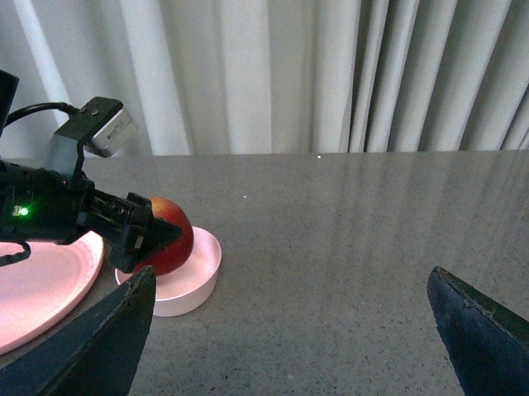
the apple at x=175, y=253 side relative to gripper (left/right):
left
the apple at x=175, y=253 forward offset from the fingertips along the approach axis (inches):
8
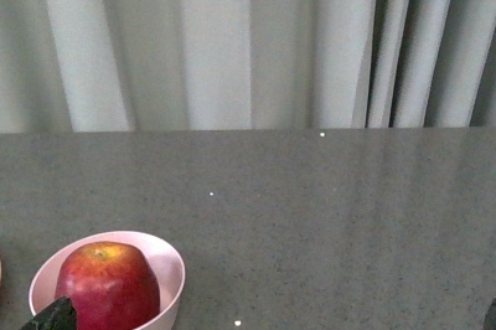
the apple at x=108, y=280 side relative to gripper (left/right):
left
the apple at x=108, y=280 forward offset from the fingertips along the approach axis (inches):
8
